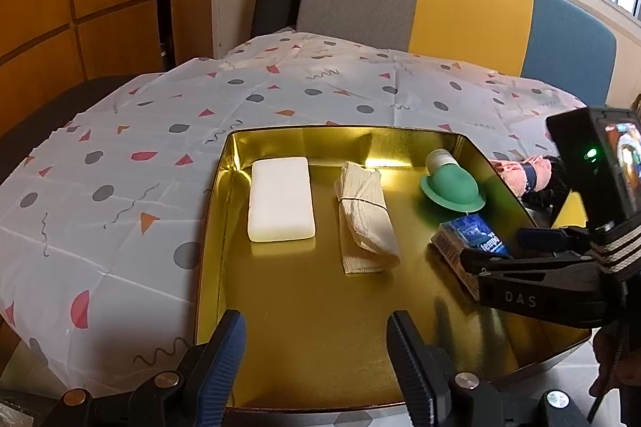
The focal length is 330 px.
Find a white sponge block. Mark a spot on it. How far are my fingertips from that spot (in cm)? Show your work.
Where the fingertips would meet: at (315, 314), depth ≈ 13.1 cm
White sponge block: at (280, 195), depth ≈ 29.5 cm
Forward = object depth - fingertip depth = 29.5 - 13.1 = 16.4 cm
Right of the fingertips ≈ -3.2 cm
Down from the fingertips ≈ -6.6 cm
Straight-line distance = √(forward² + right² + down²) = √(16.4² + (-3.2)² + (-6.6)²) = 18.0 cm
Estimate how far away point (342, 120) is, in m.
0.453
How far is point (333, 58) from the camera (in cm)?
63.1
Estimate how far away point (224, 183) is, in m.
0.296
